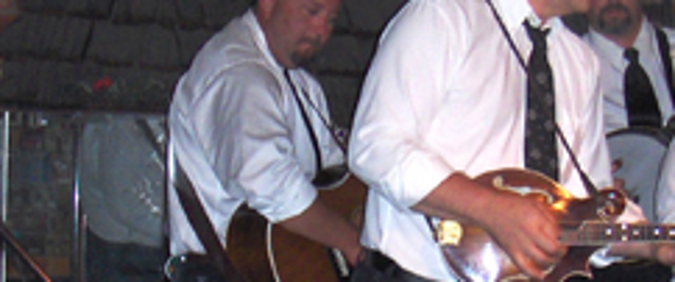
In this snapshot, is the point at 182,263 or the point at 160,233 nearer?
the point at 182,263

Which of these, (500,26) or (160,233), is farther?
(160,233)

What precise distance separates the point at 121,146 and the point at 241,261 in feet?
3.85

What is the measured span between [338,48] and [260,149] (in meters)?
1.92

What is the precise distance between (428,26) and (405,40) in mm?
53

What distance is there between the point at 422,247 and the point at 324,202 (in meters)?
1.38

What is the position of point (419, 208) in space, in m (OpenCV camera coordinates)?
(0.15, 0.13, 2.76)

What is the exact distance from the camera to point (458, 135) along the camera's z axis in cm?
292

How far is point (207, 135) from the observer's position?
4153 millimetres

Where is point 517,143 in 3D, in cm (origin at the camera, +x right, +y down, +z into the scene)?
(36, 1, 298)

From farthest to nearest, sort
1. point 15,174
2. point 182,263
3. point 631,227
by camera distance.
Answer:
1. point 15,174
2. point 182,263
3. point 631,227

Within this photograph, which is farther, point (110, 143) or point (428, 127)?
point (110, 143)

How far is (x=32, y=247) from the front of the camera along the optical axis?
5.06m

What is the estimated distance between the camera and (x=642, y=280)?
13.0 feet

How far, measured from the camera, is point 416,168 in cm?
274

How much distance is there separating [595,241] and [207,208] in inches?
64.5

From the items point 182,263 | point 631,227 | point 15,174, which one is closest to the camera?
point 631,227

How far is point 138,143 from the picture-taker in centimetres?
516

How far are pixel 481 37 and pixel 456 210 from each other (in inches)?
16.6

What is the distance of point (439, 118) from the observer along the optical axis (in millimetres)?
2919

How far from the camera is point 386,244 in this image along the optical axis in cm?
292

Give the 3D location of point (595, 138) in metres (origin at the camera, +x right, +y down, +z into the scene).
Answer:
(0.55, -0.01, 3.18)

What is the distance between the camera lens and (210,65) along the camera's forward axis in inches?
166
